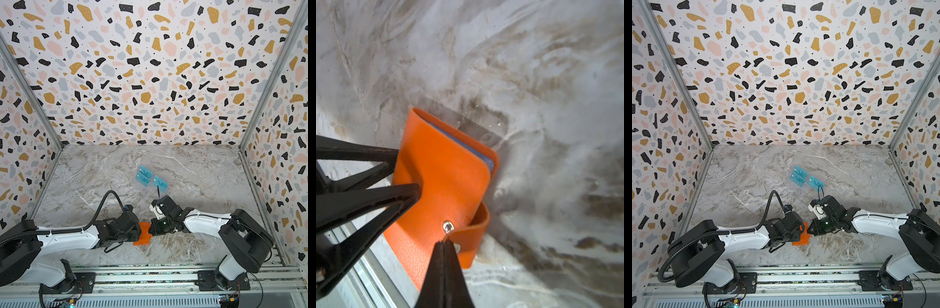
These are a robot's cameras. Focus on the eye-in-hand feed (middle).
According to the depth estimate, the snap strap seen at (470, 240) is 99 mm from the camera.
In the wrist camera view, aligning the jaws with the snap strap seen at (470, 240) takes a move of 16 mm to the right and 0 mm up.
